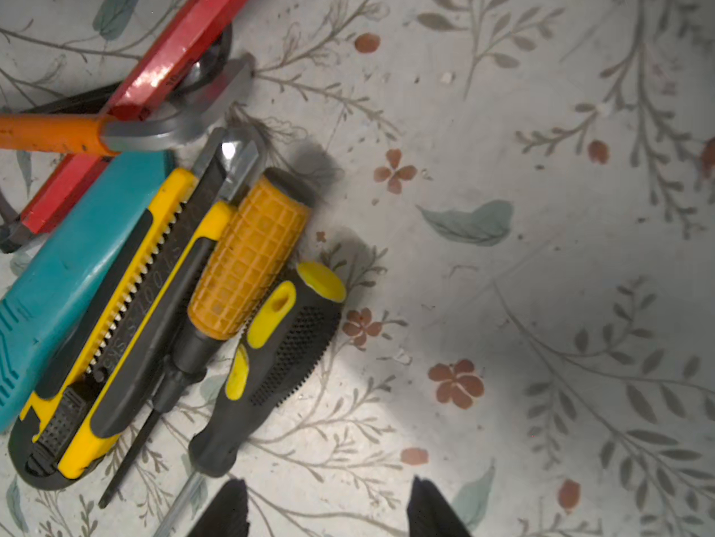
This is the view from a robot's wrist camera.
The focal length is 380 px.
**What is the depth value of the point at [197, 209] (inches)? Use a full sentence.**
The z-distance from the camera to the point at [197, 209] is 5.3 in.

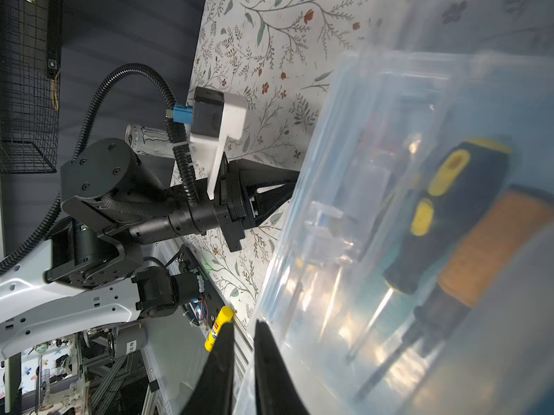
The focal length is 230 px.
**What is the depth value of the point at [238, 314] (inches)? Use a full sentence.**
The z-distance from the camera to the point at [238, 314] is 17.3 in.

